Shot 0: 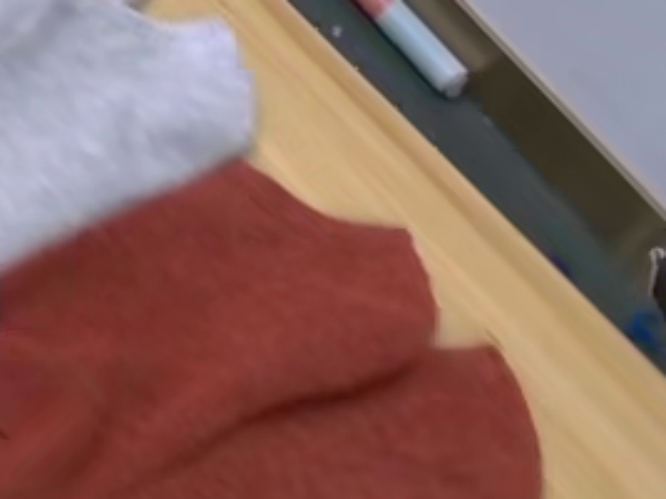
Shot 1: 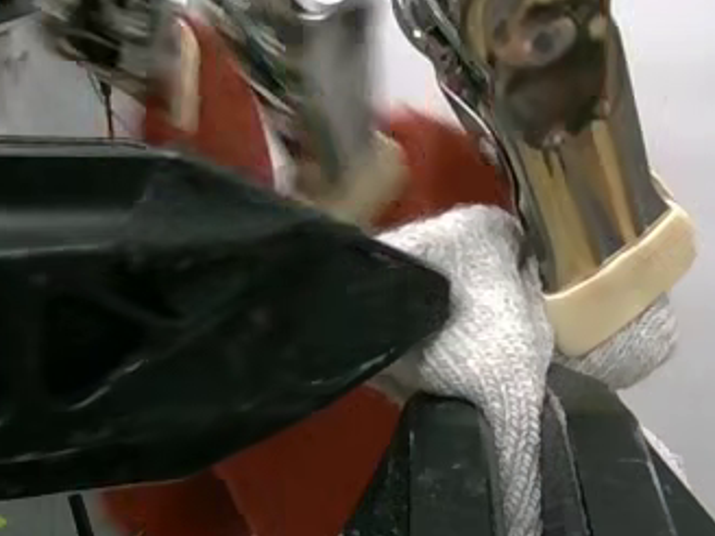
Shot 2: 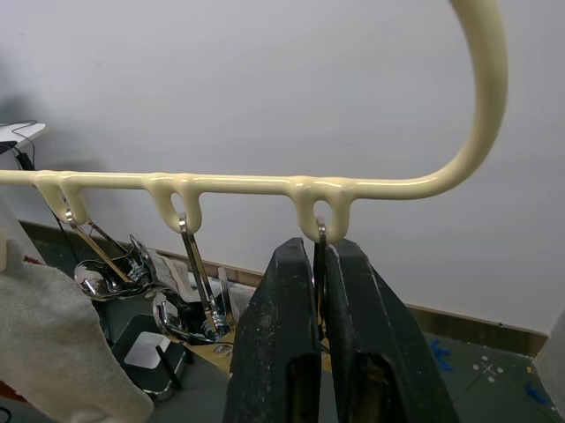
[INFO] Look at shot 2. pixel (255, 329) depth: 6.5 cm
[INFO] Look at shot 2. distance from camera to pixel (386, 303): 6.9 cm
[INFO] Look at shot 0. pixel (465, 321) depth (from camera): 38.0 cm
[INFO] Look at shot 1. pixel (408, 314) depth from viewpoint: 8.6 cm
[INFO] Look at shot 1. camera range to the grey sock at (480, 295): 8.8 cm
